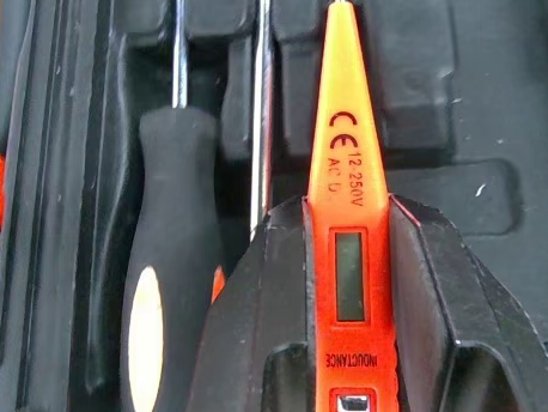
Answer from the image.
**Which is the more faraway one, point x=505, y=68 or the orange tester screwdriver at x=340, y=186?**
point x=505, y=68

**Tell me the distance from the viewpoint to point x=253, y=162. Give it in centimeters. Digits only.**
10.6

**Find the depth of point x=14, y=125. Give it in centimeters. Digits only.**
10.5

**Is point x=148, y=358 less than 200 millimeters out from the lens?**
Yes.

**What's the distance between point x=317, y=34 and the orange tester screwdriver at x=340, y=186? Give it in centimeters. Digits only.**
3.9

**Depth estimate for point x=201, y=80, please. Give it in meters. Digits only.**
0.117

